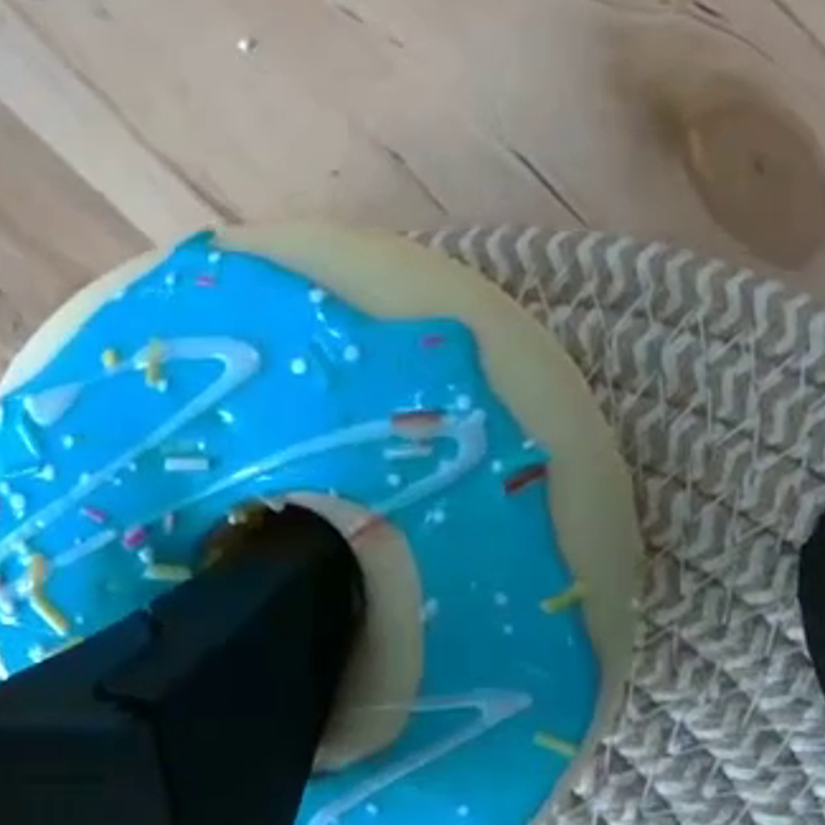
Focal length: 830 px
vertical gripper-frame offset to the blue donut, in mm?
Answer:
up: 29
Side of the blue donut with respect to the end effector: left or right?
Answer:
left
